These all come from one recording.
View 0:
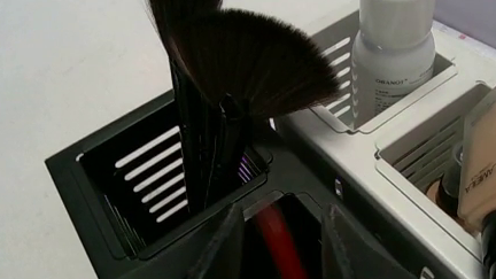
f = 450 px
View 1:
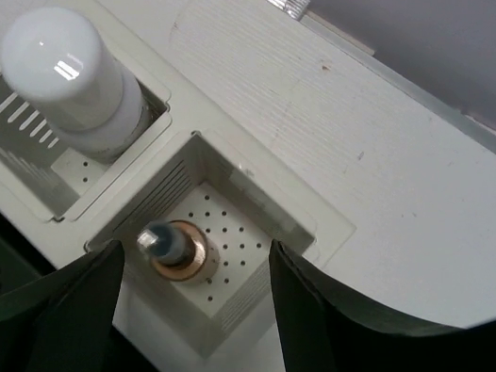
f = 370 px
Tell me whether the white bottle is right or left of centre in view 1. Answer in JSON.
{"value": "left"}
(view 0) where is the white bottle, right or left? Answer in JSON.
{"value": "right"}
